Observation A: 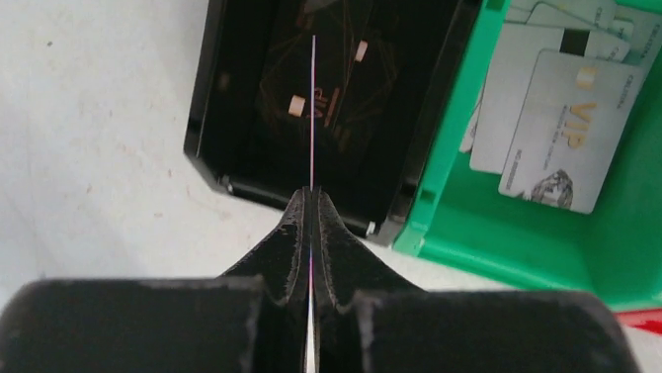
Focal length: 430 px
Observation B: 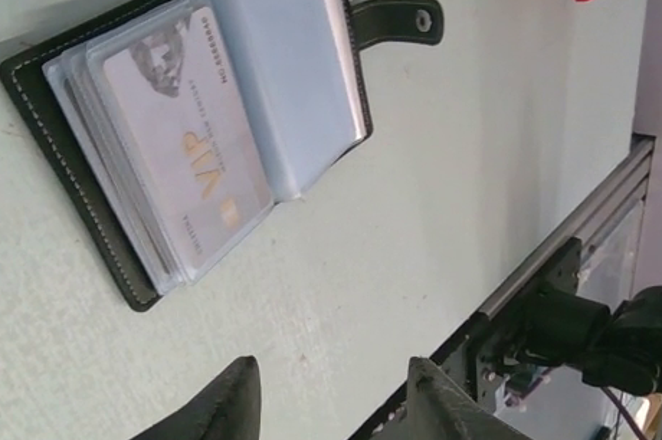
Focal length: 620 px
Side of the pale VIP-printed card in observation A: right.
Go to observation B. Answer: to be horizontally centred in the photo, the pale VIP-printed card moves right.
